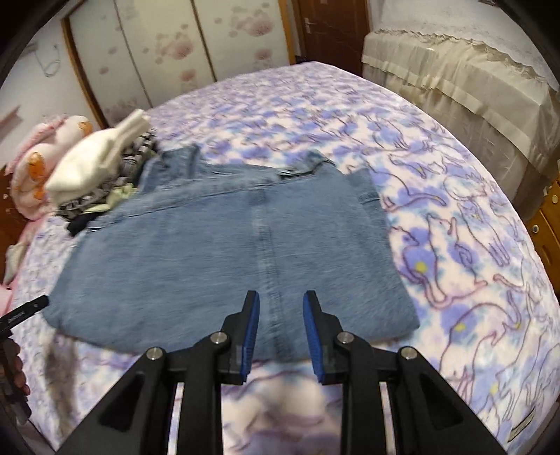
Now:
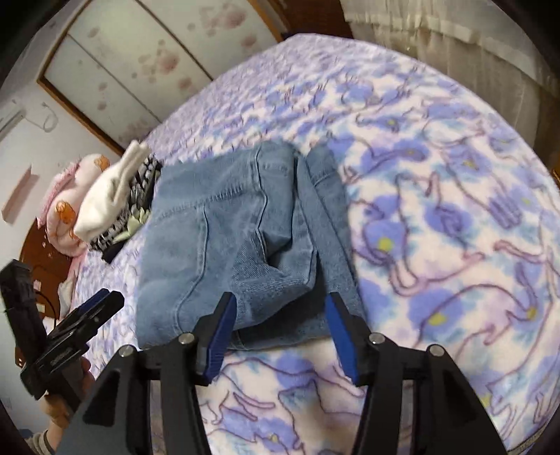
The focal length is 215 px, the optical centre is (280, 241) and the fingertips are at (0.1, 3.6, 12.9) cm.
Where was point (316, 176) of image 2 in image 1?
[363, 197]
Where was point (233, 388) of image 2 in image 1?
[265, 406]
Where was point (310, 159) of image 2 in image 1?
[356, 181]
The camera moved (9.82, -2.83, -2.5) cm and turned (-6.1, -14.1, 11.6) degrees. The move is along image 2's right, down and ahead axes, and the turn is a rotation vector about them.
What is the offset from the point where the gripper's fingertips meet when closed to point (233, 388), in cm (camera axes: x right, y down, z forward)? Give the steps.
Same point in image 1: (265, 406)
Lens distortion: too large to triangulate
Estimated depth ≈ 17.7 cm
Right of the camera ≈ -4.7 cm
Down from the camera ≈ 14.9 cm
Offset = (right, down, depth) − fingertips = (-4.7, 14.9, 17.7) − (0.1, 3.6, 12.9) = (-4.8, 11.3, 4.8) cm
Would the fingertips close on that exact spot? no
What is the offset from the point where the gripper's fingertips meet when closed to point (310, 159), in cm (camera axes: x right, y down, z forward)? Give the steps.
Same point in image 1: (356, 181)
Lens distortion: small
Without the rotation = (356, 181) rotated by (6.1, 14.1, -11.6) degrees = (408, 123)
Shift in x = 408 − 310 = 98 px
Pixels from centre = 408 − 280 = 128 px
Depth = (focal length × move right − pixels from centre × move ahead) / shift = (215 × 9.82 − 128 × (-2.5)) / 98 = (2111.3 − (-320)) / 98 = 2431.3 / 98 = 24.8 cm
Right of the camera ≈ 3.7 cm
Down from the camera ≈ -10.0 cm
Offset = (right, down, depth) − fingertips = (3.7, -10.0, 24.8) − (0.1, 3.6, 12.9) = (3.6, -13.6, 11.9) cm
Would the fingertips close on that exact spot? no
